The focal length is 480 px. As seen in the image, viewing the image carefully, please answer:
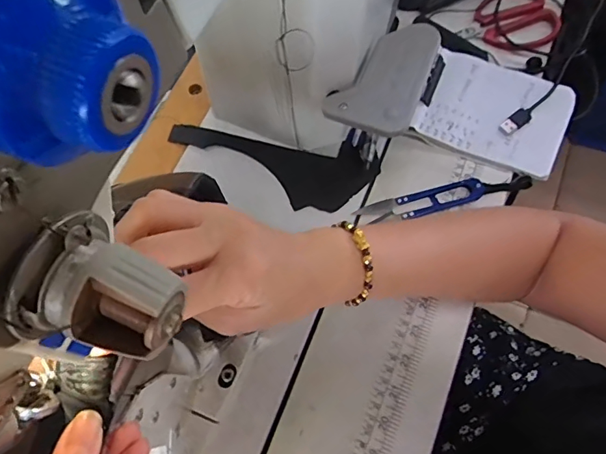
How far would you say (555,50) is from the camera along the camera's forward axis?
0.488 m

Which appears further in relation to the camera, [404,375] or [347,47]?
[404,375]

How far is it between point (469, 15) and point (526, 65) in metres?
0.092

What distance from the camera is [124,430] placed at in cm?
21.3

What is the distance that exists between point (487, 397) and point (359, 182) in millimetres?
282

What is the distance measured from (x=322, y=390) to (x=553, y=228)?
0.218 meters

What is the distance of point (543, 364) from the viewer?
1.766 feet

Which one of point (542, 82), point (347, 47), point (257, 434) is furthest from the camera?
point (542, 82)

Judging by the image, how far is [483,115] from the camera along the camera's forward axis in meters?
0.457

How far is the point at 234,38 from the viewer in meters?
0.364

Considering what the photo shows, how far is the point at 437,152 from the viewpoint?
0.461 meters

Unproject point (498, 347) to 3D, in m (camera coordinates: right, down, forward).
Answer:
(0.234, 0.144, 0.567)

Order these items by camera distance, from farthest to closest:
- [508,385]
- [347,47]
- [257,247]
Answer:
[508,385], [347,47], [257,247]

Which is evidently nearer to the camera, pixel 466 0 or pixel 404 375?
pixel 404 375

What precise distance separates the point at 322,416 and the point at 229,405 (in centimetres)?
7.4

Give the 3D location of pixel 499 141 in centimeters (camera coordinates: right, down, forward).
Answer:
(18.7, -8.1, 45.0)

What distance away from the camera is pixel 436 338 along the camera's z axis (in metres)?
0.387

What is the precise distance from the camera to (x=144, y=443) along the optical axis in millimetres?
214

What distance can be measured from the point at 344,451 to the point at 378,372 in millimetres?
65

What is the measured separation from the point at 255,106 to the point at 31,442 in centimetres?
31.5

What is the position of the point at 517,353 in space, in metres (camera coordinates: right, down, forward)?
(0.256, 0.150, 0.565)

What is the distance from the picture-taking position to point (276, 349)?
0.399 metres

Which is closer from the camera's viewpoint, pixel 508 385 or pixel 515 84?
pixel 515 84
